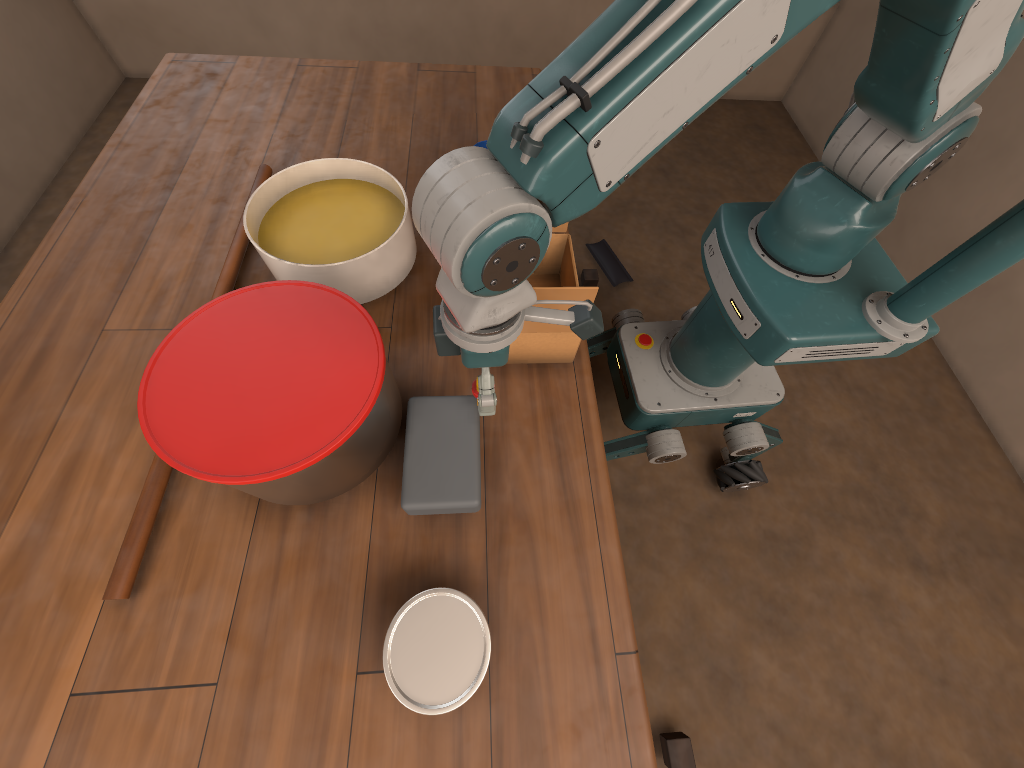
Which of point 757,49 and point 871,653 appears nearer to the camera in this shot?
point 757,49

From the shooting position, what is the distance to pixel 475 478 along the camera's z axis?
1.507ft

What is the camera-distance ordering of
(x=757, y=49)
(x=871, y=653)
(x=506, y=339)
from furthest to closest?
(x=871, y=653) → (x=506, y=339) → (x=757, y=49)

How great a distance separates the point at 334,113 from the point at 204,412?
30.68 inches

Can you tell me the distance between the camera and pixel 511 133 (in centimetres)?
21.5

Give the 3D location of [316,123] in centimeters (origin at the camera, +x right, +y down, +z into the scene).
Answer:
(-41.5, -55.3, 85.2)

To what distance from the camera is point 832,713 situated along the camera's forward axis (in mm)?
1058

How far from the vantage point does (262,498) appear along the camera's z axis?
0.473 meters

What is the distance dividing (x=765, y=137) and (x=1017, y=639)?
2406 mm

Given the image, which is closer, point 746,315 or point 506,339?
point 506,339

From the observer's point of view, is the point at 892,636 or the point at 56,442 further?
the point at 892,636

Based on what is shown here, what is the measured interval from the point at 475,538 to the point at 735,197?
2219 millimetres

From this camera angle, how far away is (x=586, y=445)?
557 mm

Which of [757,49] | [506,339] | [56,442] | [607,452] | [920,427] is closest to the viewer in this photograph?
[757,49]

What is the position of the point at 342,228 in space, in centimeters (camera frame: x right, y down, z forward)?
(-27.2, -25.0, 64.4)

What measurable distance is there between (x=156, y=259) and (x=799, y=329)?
39.76 inches

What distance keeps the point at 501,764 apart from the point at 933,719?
1409 mm

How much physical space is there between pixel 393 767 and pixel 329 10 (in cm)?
282.2

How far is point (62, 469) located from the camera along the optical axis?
501 millimetres

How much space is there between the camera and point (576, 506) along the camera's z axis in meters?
0.518

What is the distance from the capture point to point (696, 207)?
6.424ft

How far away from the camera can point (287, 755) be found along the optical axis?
15.41 inches

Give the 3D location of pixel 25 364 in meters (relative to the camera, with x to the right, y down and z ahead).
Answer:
(-0.682, -0.027, 0.562)
